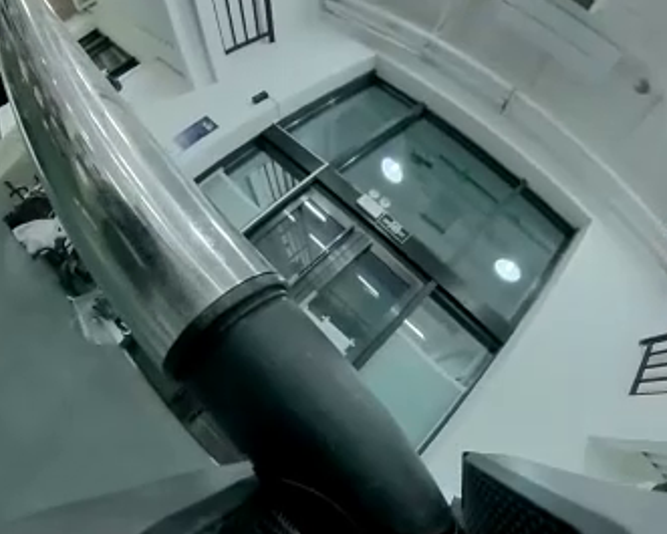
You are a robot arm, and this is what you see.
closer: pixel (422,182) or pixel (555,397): pixel (555,397)
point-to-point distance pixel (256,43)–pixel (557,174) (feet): 14
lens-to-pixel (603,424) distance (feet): 7
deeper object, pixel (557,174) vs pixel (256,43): pixel (256,43)
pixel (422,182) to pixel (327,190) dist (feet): 4
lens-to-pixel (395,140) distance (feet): 12
